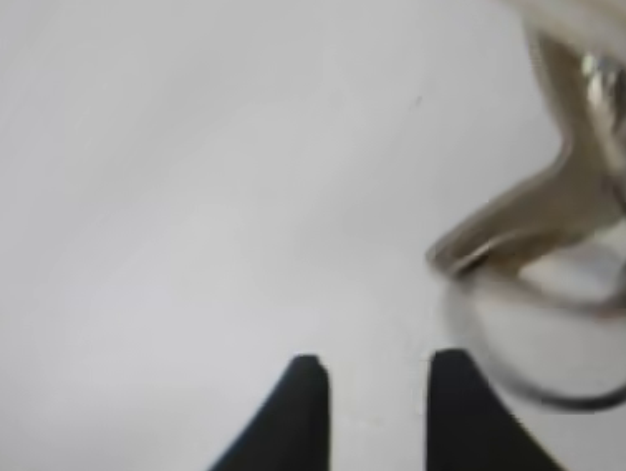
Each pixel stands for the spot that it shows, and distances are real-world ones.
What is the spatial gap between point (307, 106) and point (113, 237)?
0.080 metres

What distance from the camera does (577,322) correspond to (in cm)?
17.6

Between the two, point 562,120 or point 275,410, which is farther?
point 562,120

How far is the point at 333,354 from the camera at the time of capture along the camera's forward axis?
0.210 m

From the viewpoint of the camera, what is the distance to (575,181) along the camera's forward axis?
18.2cm

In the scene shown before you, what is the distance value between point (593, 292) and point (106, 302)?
6.07 inches

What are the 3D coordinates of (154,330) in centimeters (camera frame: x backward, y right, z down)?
(-24.9, -4.7, 2.9)

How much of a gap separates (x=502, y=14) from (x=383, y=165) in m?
0.048

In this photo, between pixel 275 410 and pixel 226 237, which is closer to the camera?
pixel 275 410

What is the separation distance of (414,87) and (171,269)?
93 mm

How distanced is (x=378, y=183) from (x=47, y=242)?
131 mm

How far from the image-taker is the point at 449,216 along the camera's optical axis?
198 mm

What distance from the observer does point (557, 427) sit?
0.174 metres

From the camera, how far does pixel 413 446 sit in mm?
192

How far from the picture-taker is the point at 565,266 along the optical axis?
180 millimetres

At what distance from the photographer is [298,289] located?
22.0 centimetres

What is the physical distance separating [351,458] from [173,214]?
9.7 cm

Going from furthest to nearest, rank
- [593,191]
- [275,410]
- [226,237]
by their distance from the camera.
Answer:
[226,237]
[593,191]
[275,410]

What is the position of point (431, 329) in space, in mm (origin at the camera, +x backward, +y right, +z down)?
(-195, 29, 23)

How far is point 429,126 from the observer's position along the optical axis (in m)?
0.204

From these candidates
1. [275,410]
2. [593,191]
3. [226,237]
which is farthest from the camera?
[226,237]

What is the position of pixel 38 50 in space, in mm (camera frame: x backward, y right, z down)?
(-307, -98, -67)
